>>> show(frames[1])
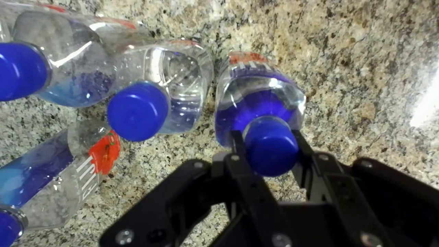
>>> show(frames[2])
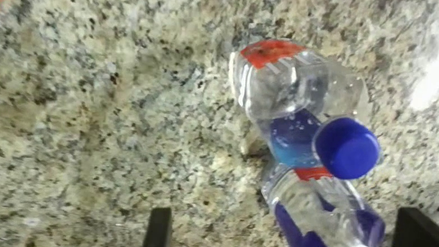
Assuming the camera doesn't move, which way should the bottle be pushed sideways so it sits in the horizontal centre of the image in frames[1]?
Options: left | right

right

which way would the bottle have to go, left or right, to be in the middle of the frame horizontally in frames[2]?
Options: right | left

left

